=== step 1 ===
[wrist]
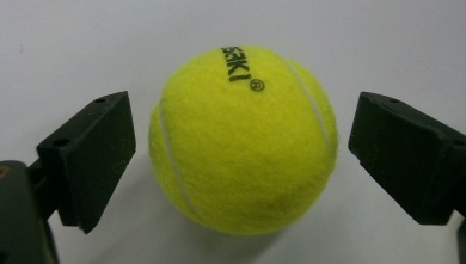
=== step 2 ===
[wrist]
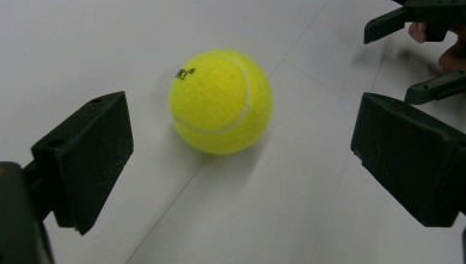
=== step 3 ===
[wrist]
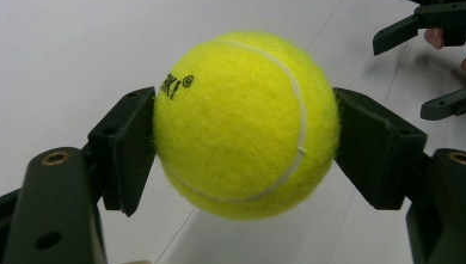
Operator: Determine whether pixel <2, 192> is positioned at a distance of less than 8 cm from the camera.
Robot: nope
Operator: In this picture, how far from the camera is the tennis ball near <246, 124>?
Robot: about 6.2 cm
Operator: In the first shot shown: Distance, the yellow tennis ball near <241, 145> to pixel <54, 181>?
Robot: about 4.7 cm
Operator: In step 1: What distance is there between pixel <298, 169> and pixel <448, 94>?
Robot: about 15.8 cm
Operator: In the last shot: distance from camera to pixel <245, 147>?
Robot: about 6.3 cm
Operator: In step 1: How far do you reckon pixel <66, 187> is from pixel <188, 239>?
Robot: about 6.3 cm
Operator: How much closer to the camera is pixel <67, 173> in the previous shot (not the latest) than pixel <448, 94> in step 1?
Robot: 10.3 cm
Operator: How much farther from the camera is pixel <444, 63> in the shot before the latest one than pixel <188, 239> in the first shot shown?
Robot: 17.6 cm
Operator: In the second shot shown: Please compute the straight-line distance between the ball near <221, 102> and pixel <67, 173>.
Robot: about 8.8 cm
